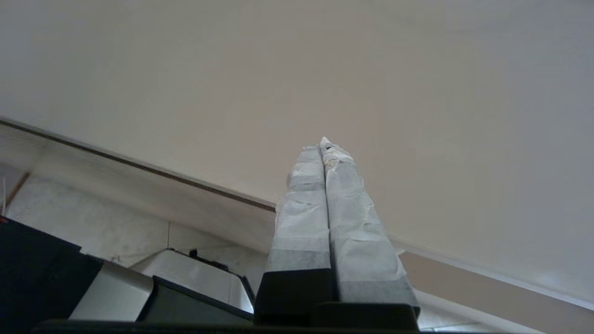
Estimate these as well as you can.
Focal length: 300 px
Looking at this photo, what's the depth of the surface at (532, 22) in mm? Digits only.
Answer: 254
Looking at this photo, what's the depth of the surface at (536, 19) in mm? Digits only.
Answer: 254
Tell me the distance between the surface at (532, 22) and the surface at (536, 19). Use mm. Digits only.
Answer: 4
